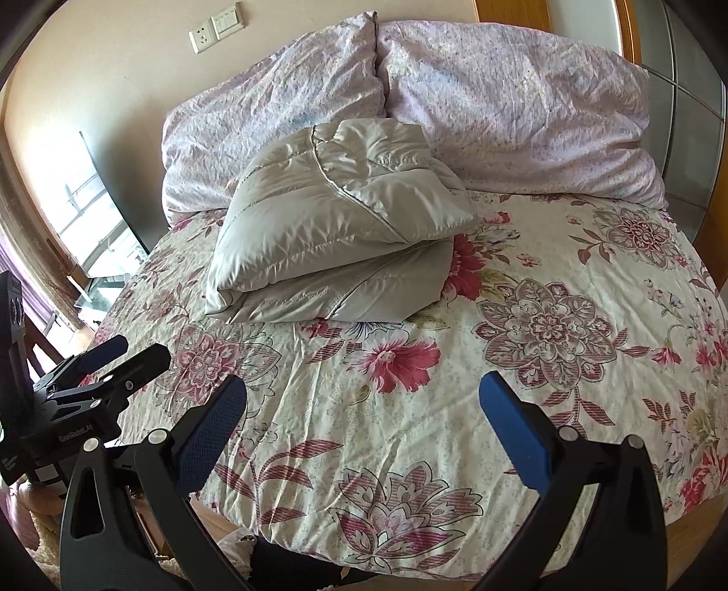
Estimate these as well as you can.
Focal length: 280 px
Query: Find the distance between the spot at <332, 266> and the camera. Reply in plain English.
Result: The spot at <332, 266> appears at a camera distance of 25.5 cm.
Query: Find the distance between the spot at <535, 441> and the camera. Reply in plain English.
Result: The spot at <535, 441> appears at a camera distance of 6.4 cm.
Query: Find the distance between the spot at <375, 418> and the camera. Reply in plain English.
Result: The spot at <375, 418> appears at a camera distance of 21.3 cm.
